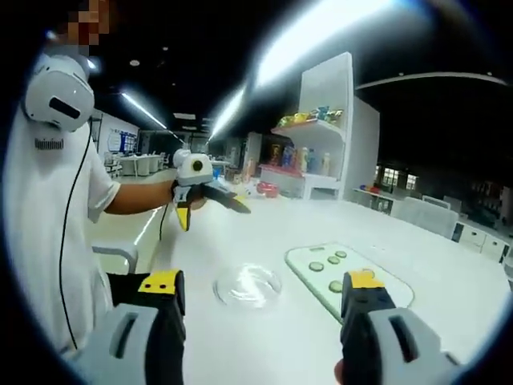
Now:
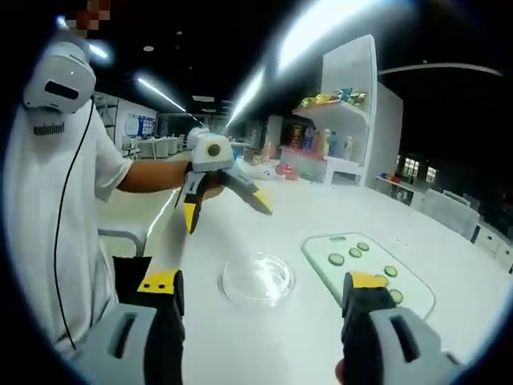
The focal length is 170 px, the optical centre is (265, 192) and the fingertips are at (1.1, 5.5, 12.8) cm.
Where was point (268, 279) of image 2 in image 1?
[256, 286]
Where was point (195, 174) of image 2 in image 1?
[182, 188]
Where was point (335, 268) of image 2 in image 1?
[315, 274]
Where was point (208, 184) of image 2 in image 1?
[193, 196]
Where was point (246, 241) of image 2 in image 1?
[233, 253]
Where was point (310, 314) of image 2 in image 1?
[297, 313]
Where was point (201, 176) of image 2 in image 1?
[187, 189]
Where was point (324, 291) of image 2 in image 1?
[309, 295]
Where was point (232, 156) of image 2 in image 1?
[212, 173]
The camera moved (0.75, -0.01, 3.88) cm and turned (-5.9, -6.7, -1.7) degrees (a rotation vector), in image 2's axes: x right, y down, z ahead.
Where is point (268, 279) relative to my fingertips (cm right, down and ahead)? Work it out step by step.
Match in image 1: (256, 286)
Lens distortion: too large to triangulate
Estimated depth: about 23.0 cm
Right of the camera: about 0.4 cm
Down from the camera: about 13.0 cm
From the fingertips = (right, down, depth) - fingertips = (0.4, 13.0, 23.0) - (1.1, 5.5, 12.8) = (-0.7, 7.5, 10.2) cm
Between the fingers? no
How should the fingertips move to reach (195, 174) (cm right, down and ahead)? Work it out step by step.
Match in image 1: (182, 188)
Lens distortion: too large to triangulate
Estimated depth: about 28.8 cm
Right of the camera: about -12.6 cm
Down from the camera: about -3.4 cm
From the fingertips = (right, down, depth) - fingertips = (-12.6, -3.4, 28.8) - (1.1, 5.5, 12.8) = (-13.7, -8.9, 16.0) cm
Between the fingers? no
